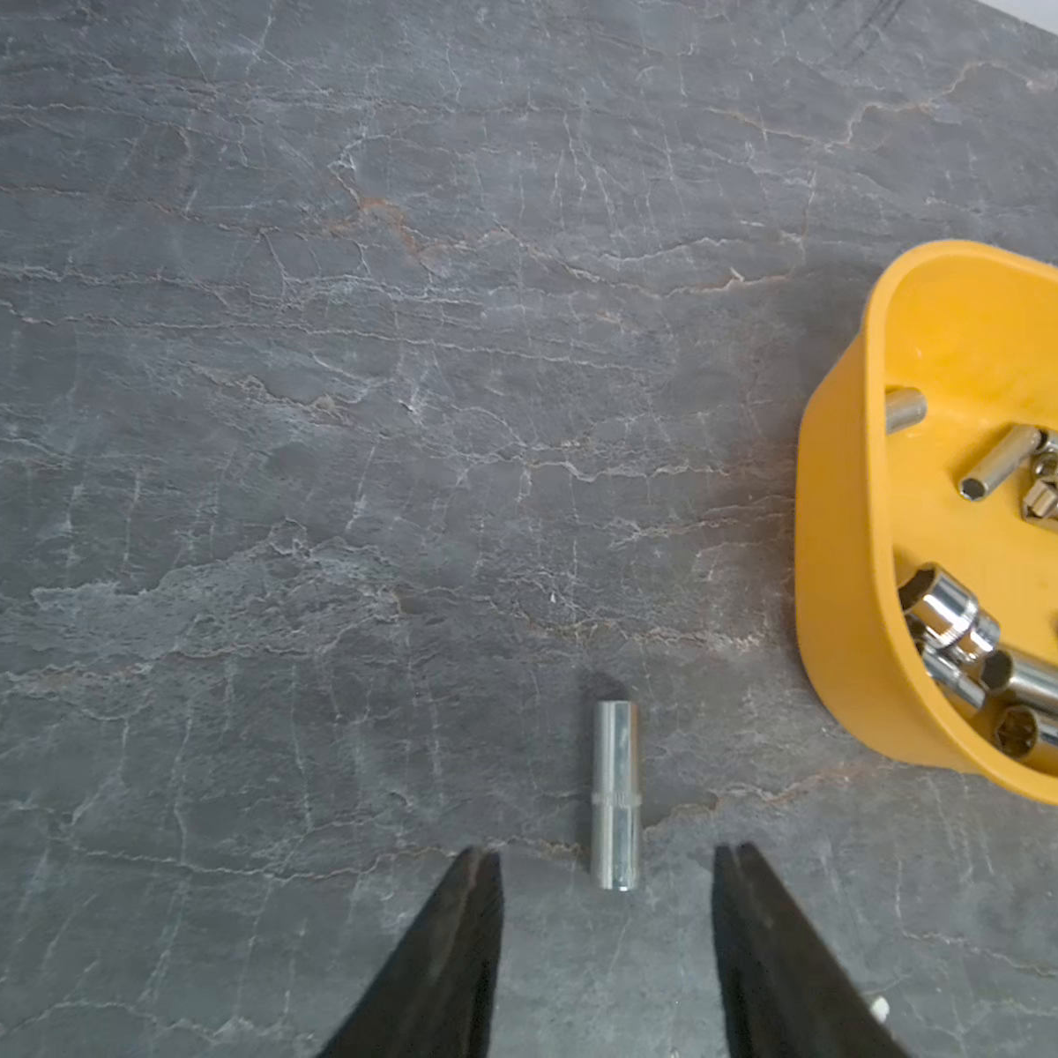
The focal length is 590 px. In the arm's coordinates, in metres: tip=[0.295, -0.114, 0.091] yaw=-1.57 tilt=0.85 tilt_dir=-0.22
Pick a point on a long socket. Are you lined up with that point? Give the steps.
Long socket: pixel (614, 788)
Spot straight below the gripper: (533, 823)
Offset right in the image ≈ 0.022 m
Offset up in the image ≈ 0.009 m
Image right, in the arm's axes = (cos(yaw), sin(yaw)) = (cos(-1.57), sin(-1.57)) = (0.001, -1.000)
Image up, in the arm's axes = (-sin(yaw), cos(yaw)) = (1.000, 0.001)
Move = offset right × image right + offset up × image up = 0.022 × (0.001, -1.000) + 0.009 × (1.000, 0.001) = (0.009, -0.022) m
New position = tip + move = (0.295, -0.114) + (0.009, -0.022) = (0.304, -0.136) m
Distance to move = √(0.009² + (-0.022)²) = 0.024 m
Lined up (within 0.02 m)? 0.024 ≥ 0.02, so no
